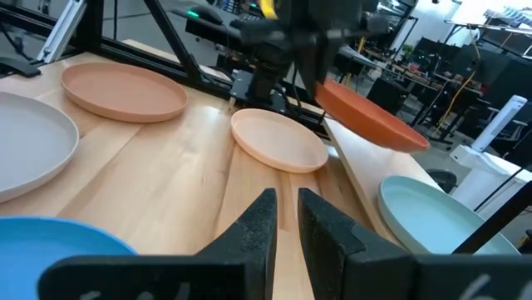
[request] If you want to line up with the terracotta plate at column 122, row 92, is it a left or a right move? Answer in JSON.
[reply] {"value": "left"}
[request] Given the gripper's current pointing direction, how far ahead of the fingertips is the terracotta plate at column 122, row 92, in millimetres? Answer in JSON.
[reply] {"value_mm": 364}
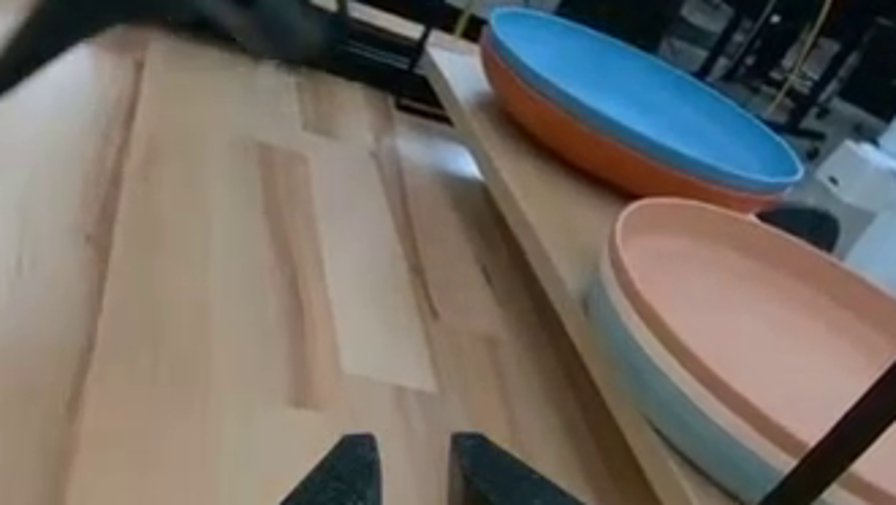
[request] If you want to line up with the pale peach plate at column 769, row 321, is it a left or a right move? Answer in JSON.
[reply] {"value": "right"}
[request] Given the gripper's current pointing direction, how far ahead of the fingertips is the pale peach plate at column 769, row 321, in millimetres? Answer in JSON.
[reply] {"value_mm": 260}
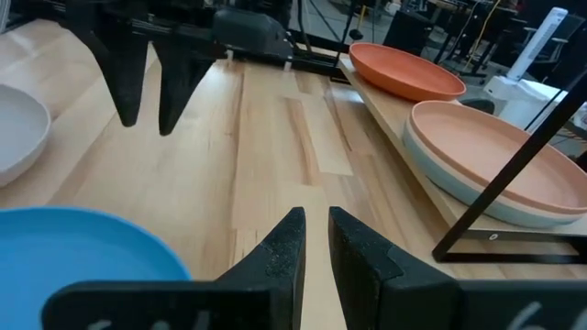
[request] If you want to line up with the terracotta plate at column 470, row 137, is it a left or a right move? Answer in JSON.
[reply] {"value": "right"}
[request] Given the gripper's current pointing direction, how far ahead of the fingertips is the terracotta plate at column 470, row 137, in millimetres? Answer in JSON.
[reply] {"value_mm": 258}
